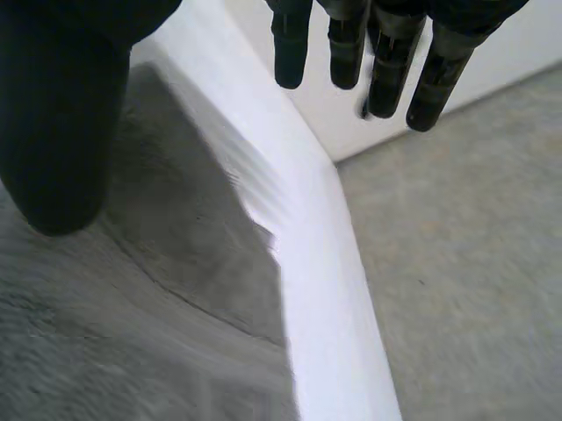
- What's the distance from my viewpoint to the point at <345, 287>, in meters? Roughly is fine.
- 0.56 meters
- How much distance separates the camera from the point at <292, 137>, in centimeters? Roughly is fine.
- 61 centimeters
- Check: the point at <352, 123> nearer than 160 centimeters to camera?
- yes
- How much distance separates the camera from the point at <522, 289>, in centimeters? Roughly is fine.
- 56 centimeters
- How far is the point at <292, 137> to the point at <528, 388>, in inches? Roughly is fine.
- 21 inches
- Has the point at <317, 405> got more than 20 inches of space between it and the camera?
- no
